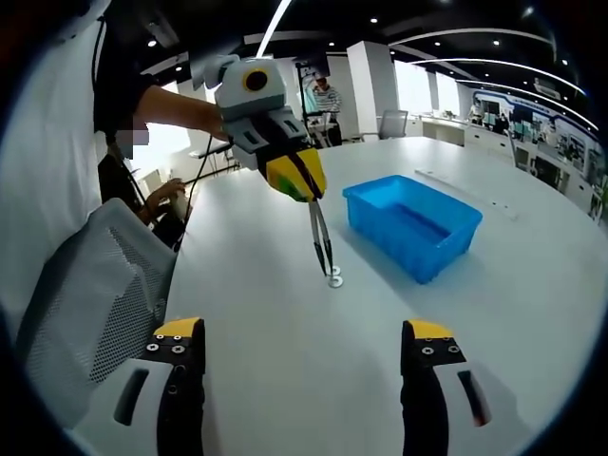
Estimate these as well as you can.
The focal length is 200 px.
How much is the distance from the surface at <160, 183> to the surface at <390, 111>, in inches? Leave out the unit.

166

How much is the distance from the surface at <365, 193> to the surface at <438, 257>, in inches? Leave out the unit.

6

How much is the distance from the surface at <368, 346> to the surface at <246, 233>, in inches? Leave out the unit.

10

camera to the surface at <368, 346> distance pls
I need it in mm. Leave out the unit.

141

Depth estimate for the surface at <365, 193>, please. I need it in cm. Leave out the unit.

29

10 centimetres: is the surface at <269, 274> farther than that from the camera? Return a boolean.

true

